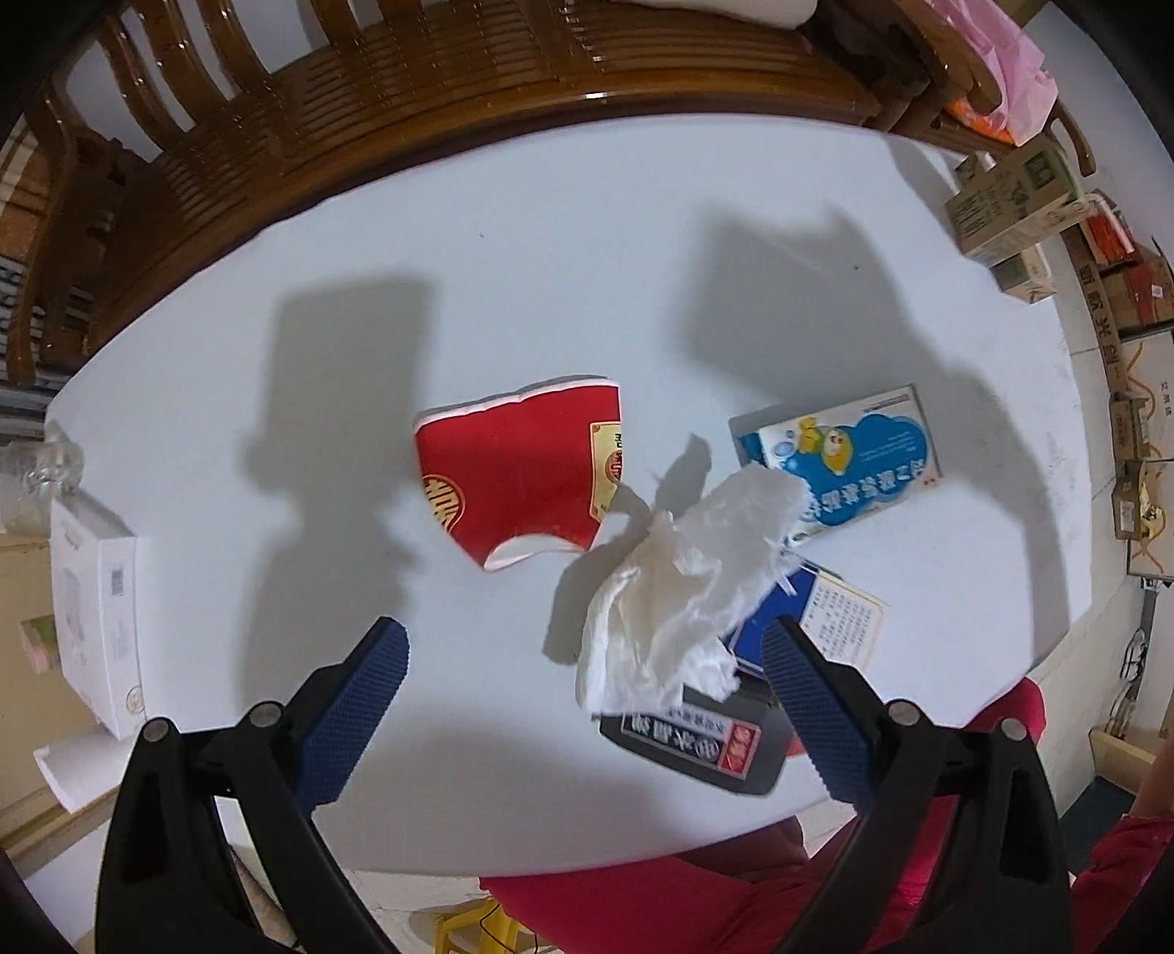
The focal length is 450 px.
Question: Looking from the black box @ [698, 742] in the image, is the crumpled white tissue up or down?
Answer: up

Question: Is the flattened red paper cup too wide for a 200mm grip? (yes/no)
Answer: no

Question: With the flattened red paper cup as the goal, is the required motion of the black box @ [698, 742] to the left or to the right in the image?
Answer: left

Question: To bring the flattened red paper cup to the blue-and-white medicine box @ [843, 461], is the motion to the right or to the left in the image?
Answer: right

